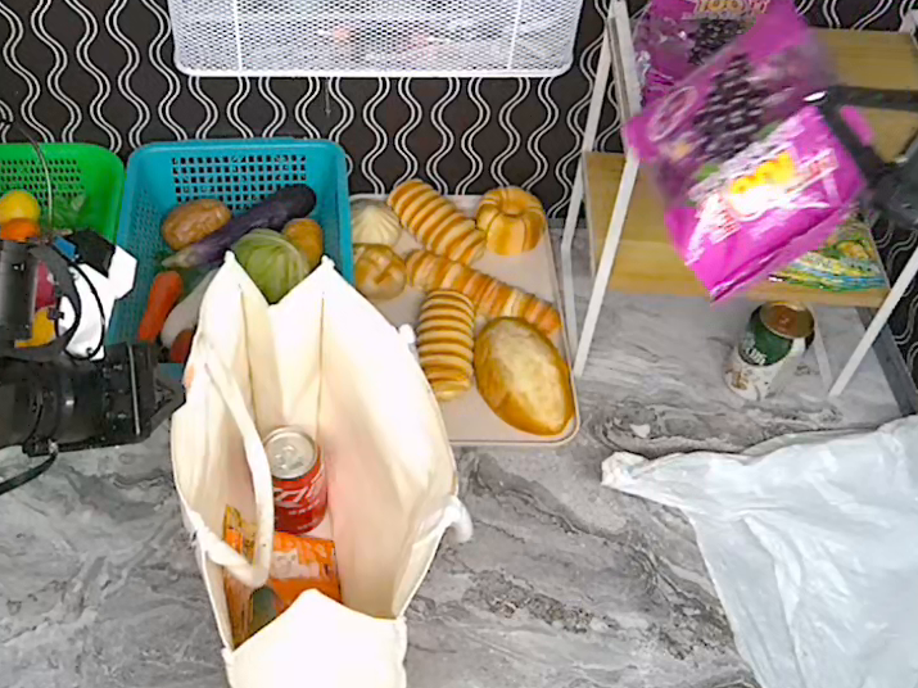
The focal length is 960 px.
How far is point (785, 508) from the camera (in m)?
0.94
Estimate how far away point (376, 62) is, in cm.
92.7
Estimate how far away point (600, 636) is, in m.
0.90
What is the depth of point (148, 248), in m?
1.14
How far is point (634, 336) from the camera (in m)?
1.12
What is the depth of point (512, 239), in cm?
117.9
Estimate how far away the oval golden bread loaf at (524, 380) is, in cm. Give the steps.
Physical span ≈ 14.1 cm
Edges: (495, 322), (553, 437)
Span in pixels = sqrt((553 - 495)^2 + (437 - 322)^2) = 129 px
Distance = focal length * physical span / span in pixels = 960 * 14.1 / 129 = 104.9 cm
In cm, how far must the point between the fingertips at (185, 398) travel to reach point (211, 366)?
3.7
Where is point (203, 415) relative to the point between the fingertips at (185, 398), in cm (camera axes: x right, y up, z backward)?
0.9, -1.6, -3.5
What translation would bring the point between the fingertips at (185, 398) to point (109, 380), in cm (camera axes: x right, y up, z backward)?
-3.4, 1.9, 9.5
